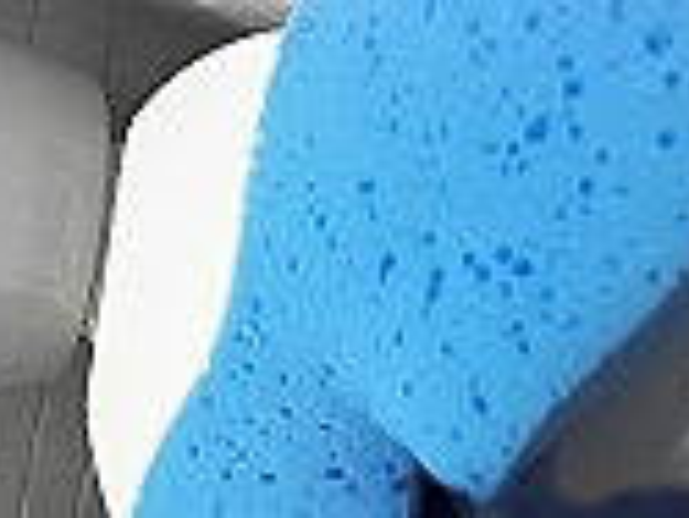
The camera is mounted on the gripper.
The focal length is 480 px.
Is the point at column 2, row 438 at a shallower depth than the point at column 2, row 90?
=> No
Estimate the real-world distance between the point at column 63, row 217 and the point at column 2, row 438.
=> Around 421 millimetres
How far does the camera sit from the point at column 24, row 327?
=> Around 504 millimetres
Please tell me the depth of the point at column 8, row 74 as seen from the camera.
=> Around 459 millimetres
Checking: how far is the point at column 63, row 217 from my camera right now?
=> Around 491 millimetres
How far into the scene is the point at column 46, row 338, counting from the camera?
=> Around 522 millimetres
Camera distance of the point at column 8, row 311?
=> Around 489 millimetres
